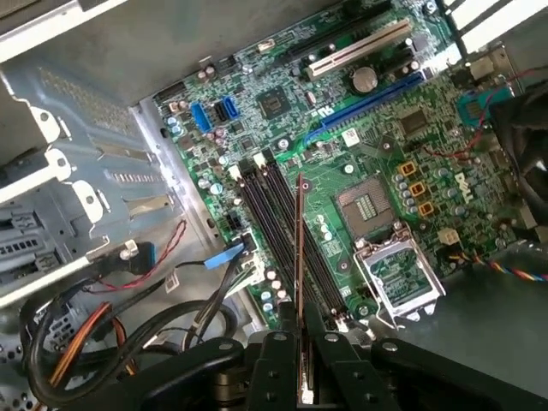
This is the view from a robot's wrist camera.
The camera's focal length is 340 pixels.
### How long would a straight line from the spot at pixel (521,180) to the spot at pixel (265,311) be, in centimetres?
21.6

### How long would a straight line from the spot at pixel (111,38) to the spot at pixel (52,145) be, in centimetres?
8.0

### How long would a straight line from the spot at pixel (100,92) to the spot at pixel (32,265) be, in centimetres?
14.5

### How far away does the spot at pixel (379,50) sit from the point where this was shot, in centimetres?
27.2

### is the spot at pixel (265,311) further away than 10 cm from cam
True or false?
True.

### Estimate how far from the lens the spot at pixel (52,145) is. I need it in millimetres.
131

